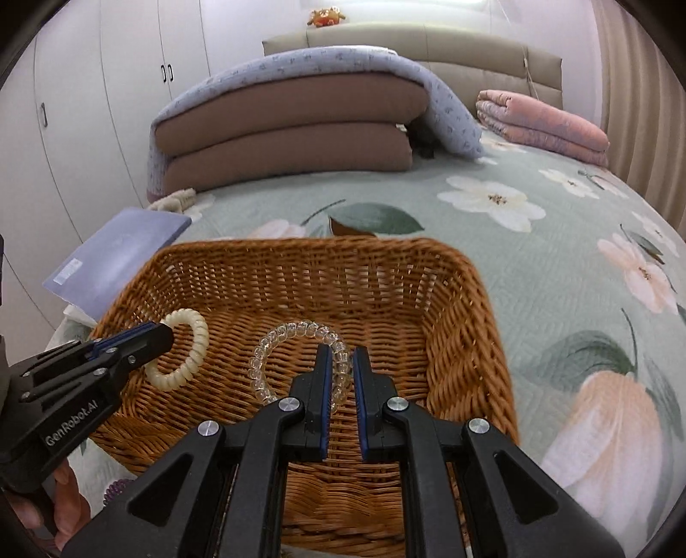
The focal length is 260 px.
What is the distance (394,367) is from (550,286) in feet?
0.661

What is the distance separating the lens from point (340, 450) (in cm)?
13.7

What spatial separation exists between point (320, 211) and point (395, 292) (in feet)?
0.738

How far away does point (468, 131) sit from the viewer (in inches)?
17.97

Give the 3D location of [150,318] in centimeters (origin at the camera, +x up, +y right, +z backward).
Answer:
(-3.0, -17.9, -19.8)

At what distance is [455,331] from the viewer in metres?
0.148

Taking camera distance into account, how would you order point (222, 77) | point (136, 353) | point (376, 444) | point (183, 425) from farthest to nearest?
point (222, 77) > point (183, 425) > point (136, 353) > point (376, 444)

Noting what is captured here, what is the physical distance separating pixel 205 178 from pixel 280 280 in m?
0.465

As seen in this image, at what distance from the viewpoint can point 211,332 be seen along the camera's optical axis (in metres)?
0.206

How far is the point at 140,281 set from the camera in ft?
0.632

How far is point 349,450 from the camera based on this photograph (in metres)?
0.137

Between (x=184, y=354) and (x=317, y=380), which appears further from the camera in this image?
(x=184, y=354)

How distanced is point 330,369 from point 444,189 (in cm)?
40.9

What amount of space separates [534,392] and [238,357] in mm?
228

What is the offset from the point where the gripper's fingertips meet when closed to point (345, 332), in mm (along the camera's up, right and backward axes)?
(2, 2, -68)

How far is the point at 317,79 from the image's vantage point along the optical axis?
39.9cm

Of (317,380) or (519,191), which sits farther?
(519,191)

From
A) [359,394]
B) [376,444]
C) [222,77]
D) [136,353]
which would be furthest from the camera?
[222,77]

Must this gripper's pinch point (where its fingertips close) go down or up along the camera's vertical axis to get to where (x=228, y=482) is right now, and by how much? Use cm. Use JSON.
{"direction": "down", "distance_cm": 2.1}

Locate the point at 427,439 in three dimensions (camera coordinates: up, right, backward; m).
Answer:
(-0.042, 0.023, -0.060)

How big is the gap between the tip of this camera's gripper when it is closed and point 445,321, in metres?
0.078

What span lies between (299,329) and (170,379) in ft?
0.323

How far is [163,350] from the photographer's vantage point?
0.135 meters

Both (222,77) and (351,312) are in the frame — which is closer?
(351,312)

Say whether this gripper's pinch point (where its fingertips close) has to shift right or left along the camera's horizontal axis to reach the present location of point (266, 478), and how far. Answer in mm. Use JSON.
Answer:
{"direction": "left", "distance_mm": 18}

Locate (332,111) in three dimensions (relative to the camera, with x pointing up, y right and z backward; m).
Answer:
(0.340, -0.018, -0.435)

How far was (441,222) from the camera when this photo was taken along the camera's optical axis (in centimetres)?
32.6
